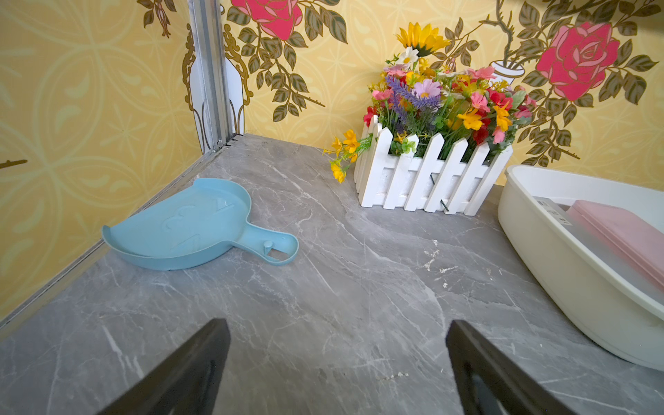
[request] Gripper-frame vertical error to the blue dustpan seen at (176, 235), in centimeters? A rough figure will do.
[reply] The up/down move of the end effector in its own frame that lines it up with the blue dustpan seen at (176, 235) is 6 centimeters down.
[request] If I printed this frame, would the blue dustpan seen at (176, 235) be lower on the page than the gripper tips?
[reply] No.
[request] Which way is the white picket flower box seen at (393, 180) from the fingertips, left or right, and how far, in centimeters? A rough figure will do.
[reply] For the white picket flower box seen at (393, 180): 9 centimeters right.
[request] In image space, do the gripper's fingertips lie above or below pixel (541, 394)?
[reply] In the image, the gripper's fingertips are above pixel (541, 394).
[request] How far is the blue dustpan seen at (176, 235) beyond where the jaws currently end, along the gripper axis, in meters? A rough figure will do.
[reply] The blue dustpan seen at (176, 235): 0.16 meters.
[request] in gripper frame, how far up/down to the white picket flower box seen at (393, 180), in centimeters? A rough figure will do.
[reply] The up/down move of the end effector in its own frame that lines it up with the white picket flower box seen at (393, 180) is 4 centimeters down.
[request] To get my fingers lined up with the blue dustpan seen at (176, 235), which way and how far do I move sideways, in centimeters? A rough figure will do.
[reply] It's 18 centimeters left.
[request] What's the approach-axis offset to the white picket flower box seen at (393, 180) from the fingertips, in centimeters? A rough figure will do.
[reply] Close to 25 centimeters.
